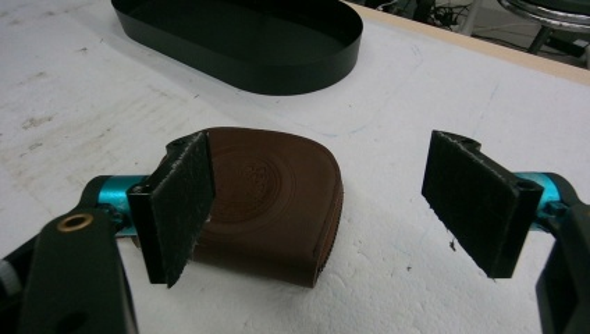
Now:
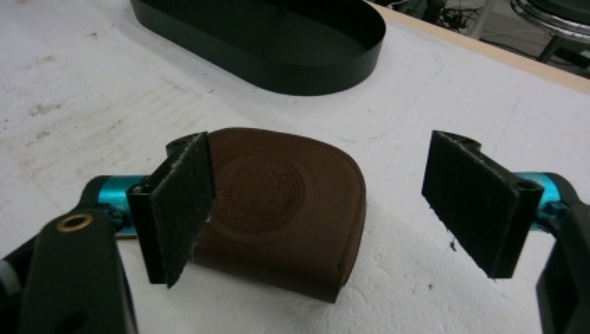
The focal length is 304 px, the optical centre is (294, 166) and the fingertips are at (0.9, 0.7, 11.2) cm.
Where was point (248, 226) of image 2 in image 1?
[226, 217]
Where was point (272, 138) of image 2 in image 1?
[252, 135]
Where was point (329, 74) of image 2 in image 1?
[309, 73]
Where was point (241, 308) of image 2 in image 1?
[225, 297]
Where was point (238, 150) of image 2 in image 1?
[220, 148]
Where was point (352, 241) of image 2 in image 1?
[328, 227]
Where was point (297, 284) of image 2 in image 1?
[275, 271]
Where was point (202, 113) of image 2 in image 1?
[188, 117]
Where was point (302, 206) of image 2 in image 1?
[279, 197]
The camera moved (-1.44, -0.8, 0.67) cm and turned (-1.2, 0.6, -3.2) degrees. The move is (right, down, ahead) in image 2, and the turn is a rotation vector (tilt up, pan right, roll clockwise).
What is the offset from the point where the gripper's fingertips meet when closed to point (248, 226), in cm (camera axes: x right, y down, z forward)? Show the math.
Match in image 1: (226, 217)
Lens distortion: small
Corrected for the turn = (226, 217) rotated by (1.2, -0.6, 3.2) degrees = (220, 207)
Disparity in x = 220 - 248 = -28 px
Pixels from centre = 220 - 294 = -74 px
Depth = (focal length * move right - pixels from centre * move ahead) / disparity = (304 * (-1.44) - (-74) * 0.67) / (-28) = (-437.76 - (-49.58)) / (-28) = -388.18 / (-28) = 13.9 cm
Right of the camera = (x - centre x) * depth / focal length = (248 - 294) * 13.9 / 304 = -2.1 cm
Down from the camera = (y - centre y) * depth / focal length = (226 - 166) * 13.9 / 304 = 2.7 cm
Offset = (right, down, depth) - fingertips = (-2.1, 2.7, 13.9) - (0.9, 0.7, 11.2) = (-3.0, 2.0, 2.7) cm
Is that point where the fingertips would close? no
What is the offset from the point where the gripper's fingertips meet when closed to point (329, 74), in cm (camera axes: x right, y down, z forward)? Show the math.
Match in image 1: (309, 73)
Lens distortion: small
Corrected for the turn = (309, 73) rotated by (1.2, -0.6, 3.2) degrees = (311, 67)
Disparity in x = 311 - 329 = -18 px
Pixels from centre = 311 - 294 = 17 px
Depth = (focal length * move right - pixels from centre * move ahead) / disparity = (304 * (-1.44) - 17 * 0.67) / (-18) = (-437.76 - 11.39) / (-18) = -449.15 / (-18) = 25.0 cm
Right of the camera = (x - centre x) * depth / focal length = (329 - 294) * 25.0 / 304 = 2.9 cm
Down from the camera = (y - centre y) * depth / focal length = (74 - 166) * 25.0 / 304 = -7.6 cm
Offset = (right, down, depth) - fingertips = (2.9, -7.6, 25.0) - (0.9, 0.7, 11.2) = (2.0, -8.3, 13.8) cm
Is that point where the fingertips would close? no
